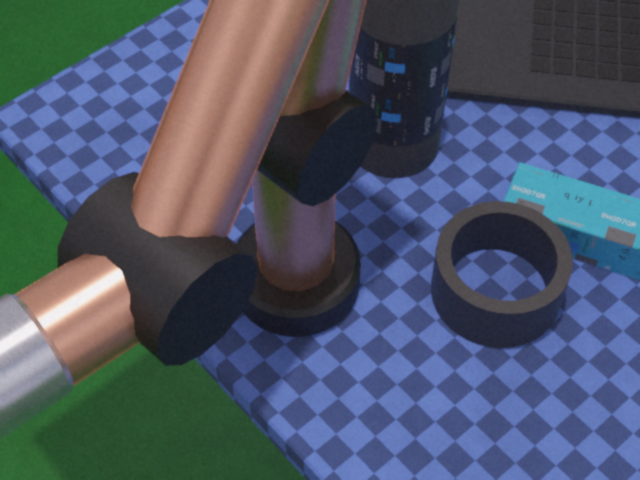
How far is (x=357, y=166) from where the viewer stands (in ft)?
2.341

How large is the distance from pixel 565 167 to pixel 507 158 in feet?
0.154

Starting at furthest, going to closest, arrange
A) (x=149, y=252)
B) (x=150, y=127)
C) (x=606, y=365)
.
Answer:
(x=150, y=127) > (x=606, y=365) > (x=149, y=252)

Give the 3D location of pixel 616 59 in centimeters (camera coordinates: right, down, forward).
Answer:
(25.3, -15.4, 96.7)

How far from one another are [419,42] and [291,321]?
215 millimetres

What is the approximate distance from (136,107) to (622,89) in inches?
16.06

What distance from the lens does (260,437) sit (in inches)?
64.38

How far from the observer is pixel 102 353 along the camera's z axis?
0.570 meters

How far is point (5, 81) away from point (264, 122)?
157.4 centimetres

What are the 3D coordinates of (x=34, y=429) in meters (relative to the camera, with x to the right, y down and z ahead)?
(-0.414, 0.275, 1.642)

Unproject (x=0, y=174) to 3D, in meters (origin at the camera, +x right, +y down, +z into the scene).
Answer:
(-0.539, -0.111, 1.912)

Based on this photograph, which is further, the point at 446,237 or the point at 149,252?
the point at 446,237

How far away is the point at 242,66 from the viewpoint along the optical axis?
0.555m

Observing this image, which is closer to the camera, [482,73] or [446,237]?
[446,237]

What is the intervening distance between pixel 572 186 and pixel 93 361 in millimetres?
432

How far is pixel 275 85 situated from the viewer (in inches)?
22.23

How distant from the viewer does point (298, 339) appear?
82.4cm

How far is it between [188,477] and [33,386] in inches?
42.73

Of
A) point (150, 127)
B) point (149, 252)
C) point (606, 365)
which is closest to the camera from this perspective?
point (149, 252)

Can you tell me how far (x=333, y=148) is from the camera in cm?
67.3

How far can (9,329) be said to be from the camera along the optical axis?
547mm

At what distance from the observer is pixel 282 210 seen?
2.390 ft
